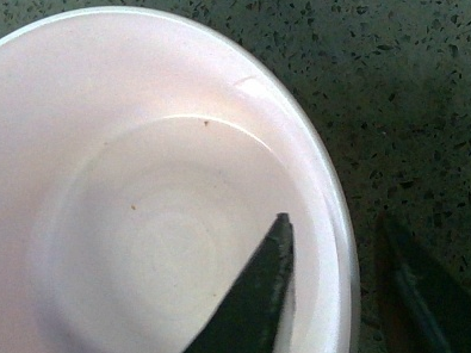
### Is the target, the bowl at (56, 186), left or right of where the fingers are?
Left

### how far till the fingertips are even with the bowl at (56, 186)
1.4 inches

